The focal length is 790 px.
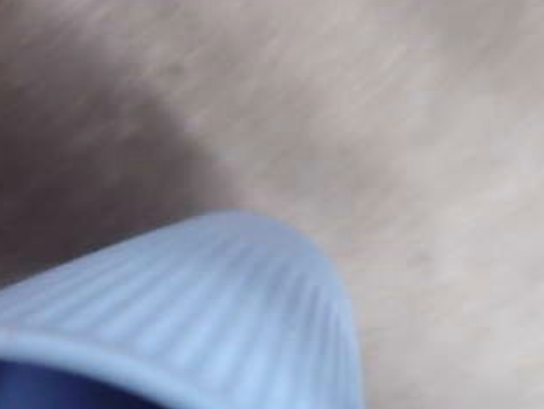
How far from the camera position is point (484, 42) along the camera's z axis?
0.303 metres

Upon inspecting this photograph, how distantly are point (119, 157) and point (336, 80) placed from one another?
8.0 cm

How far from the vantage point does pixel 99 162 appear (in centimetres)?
25.6

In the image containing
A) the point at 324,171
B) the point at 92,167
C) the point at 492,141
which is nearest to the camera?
the point at 92,167

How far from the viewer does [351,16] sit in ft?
0.945

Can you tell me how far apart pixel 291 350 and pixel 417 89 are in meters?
0.188

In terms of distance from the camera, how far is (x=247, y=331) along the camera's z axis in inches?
4.44

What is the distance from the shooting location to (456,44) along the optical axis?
0.299 m

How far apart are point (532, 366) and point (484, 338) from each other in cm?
2.4

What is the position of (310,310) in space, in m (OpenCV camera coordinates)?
(0.009, 0.024, 0.180)

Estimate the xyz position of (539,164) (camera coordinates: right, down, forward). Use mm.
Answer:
(104, -16, 302)

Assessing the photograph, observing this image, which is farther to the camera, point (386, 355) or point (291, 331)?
point (386, 355)

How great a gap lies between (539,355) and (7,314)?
240 millimetres

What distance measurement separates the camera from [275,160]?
0.272 m

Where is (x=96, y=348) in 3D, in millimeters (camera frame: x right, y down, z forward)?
(-18, 15, 82)

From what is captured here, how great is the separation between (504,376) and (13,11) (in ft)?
0.674

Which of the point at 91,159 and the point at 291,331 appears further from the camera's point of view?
the point at 91,159

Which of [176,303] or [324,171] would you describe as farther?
[324,171]

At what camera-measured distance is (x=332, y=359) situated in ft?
0.550

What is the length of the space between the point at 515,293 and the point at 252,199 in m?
0.107

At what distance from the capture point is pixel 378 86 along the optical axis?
0.287 meters

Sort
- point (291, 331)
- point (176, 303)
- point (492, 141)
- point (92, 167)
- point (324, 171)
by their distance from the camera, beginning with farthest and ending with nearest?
point (492, 141) → point (324, 171) → point (92, 167) → point (291, 331) → point (176, 303)

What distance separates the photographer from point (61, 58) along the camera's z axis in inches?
10.16
